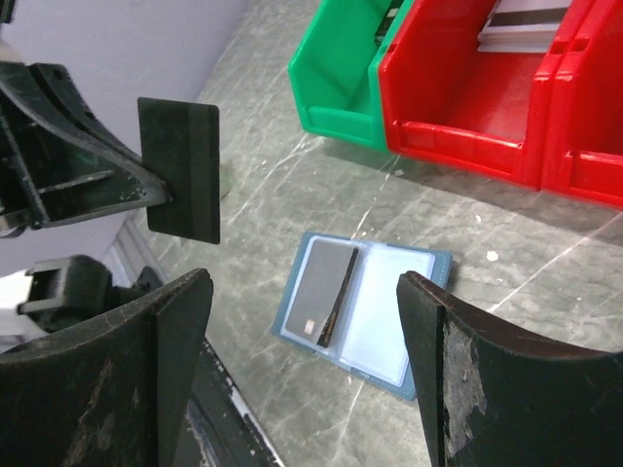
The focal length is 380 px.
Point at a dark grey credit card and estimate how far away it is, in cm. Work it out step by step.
Pixel: (327, 272)
Edges: (305, 340), (337, 243)
Apparent size = √((337 − 305)² + (340 − 243)²) = 102 px
Real size ≈ 8.7 cm
Distance from the camera = focal length × real size ÷ apparent size = 380 × 8.7 ÷ 102 = 32.4 cm
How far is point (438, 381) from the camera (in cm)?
10.1
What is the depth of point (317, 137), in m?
0.424
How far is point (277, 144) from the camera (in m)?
0.474
